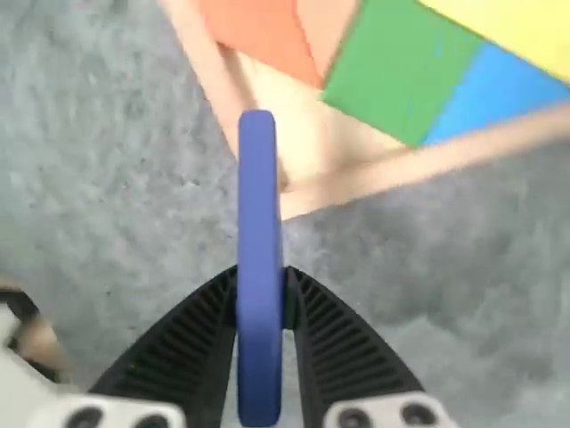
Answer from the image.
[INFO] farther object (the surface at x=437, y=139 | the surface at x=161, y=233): The surface at x=161, y=233.
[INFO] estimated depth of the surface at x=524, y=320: 179 mm.
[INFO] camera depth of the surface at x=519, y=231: 159 mm.
